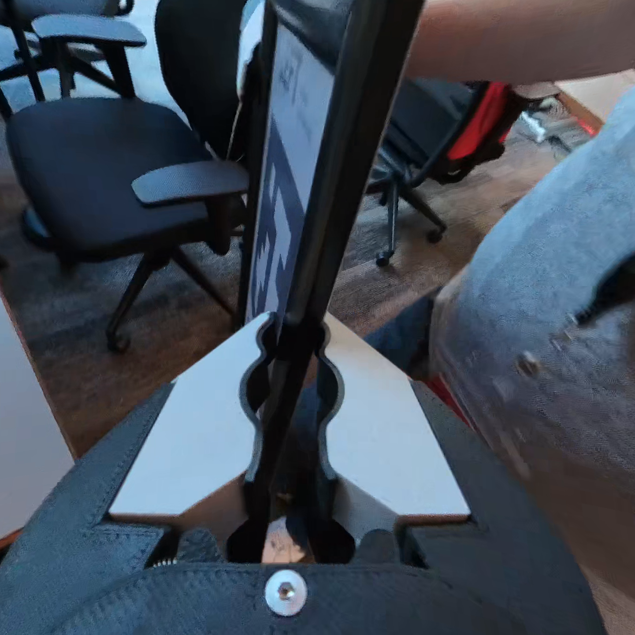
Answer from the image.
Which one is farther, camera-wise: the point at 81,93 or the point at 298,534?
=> The point at 81,93 lies farther out.
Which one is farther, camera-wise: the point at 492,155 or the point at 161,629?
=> The point at 492,155 lies farther out.
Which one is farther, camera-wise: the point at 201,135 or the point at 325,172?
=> The point at 201,135 lies farther out.
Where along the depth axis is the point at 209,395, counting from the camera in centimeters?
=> Somewhere near 8.8 cm.
